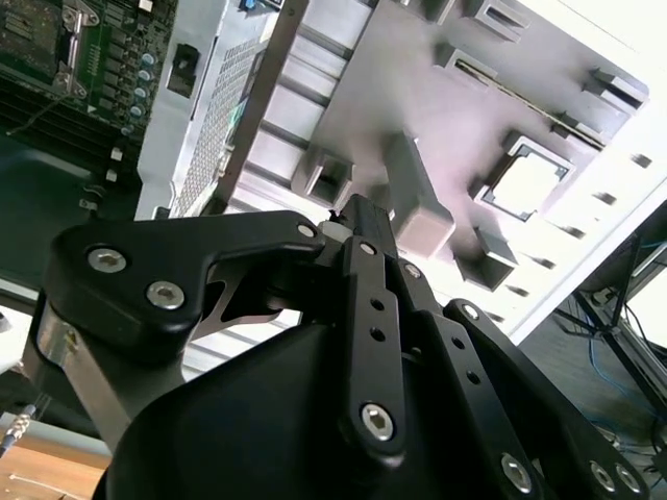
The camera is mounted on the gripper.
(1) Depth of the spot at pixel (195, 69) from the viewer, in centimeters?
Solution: Close to 16 centimeters.
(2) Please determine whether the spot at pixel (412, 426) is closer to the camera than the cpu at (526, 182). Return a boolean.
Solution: true
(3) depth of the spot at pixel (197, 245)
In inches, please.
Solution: 4 inches from the camera.
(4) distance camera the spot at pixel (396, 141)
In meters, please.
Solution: 0.34 meters, roughly.
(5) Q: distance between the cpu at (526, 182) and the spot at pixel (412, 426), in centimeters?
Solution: ~32 centimeters
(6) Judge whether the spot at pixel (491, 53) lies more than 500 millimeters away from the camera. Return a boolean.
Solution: false
